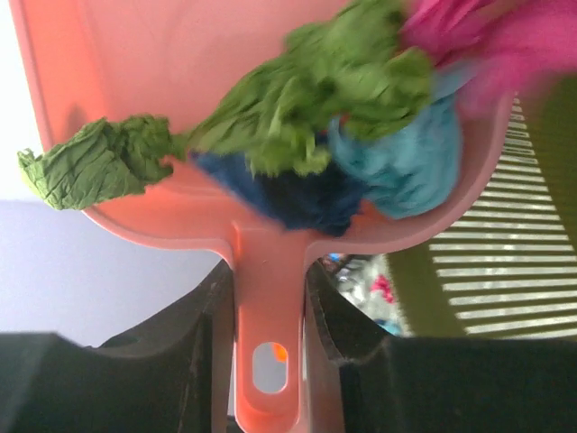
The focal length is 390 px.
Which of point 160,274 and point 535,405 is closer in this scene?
point 535,405

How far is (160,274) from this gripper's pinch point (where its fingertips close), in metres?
0.94

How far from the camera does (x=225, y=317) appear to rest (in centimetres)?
10.4

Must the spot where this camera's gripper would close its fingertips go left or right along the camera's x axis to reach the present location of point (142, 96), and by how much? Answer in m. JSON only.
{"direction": "left", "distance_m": 0.045}

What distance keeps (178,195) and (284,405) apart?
82 millimetres

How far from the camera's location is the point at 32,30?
0.11 metres

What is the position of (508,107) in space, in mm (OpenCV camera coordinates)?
(61, -30, 108)

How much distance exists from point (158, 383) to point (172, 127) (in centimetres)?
10.8

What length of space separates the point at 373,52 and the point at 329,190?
39mm

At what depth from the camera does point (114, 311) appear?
957 millimetres

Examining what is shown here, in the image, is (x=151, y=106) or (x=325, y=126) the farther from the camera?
(x=151, y=106)

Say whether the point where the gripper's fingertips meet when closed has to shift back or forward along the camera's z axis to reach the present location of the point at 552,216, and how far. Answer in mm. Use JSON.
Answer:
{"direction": "forward", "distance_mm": 40}

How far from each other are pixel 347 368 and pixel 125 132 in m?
0.10

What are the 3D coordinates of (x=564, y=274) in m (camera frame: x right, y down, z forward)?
(0.126, 0.027, 0.177)

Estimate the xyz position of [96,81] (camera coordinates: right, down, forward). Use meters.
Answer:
(-0.064, -0.045, 0.130)

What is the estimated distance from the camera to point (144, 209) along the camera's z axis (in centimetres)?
13.4

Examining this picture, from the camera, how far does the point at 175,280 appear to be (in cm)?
103.3

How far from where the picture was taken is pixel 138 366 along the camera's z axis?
0.148ft

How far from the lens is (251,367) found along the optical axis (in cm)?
13.1

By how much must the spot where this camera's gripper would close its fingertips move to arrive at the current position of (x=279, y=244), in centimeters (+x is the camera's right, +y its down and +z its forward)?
(0.3, -0.9, -2.3)

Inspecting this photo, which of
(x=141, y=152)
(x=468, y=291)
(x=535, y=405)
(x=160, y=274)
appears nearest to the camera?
(x=535, y=405)

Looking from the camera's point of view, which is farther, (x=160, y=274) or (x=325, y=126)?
(x=160, y=274)

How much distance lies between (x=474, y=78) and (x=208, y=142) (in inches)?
3.10

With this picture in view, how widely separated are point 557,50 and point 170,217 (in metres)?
0.12

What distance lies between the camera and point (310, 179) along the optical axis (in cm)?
11.5

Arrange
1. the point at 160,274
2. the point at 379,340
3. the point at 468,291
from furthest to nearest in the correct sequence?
the point at 160,274 > the point at 468,291 > the point at 379,340

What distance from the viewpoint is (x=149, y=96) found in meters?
0.14
